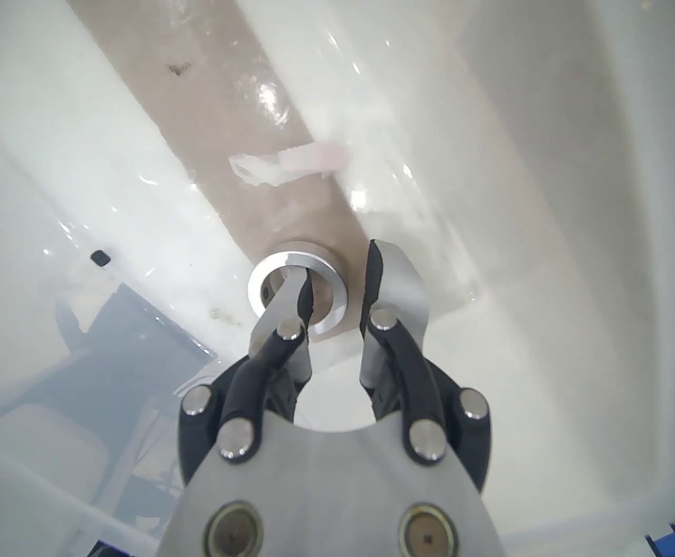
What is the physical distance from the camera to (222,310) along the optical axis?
0.149m

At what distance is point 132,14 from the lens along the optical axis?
0.085 m

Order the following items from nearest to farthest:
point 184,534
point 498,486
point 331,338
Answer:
point 184,534 < point 331,338 < point 498,486

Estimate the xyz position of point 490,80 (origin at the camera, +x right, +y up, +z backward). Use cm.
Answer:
(5.6, 6.8, -8.8)

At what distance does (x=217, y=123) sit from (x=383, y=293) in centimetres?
9.7

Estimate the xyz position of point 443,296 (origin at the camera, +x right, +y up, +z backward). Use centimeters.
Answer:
(5.6, -1.5, -13.2)

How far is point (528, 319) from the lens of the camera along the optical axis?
0.134m

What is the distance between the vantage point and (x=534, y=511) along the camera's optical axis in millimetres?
251

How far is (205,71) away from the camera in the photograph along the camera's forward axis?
93 mm

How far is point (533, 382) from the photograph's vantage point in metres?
0.156

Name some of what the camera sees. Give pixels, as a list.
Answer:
- silver metal ring [259,284]

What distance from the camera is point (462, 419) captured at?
6.4 centimetres

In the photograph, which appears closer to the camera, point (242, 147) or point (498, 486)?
point (242, 147)

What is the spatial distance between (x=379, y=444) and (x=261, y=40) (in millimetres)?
132

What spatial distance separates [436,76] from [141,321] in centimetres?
20.5

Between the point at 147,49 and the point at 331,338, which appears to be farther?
the point at 331,338

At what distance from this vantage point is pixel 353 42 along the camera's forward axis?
8.6 centimetres

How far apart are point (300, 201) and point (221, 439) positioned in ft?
0.300
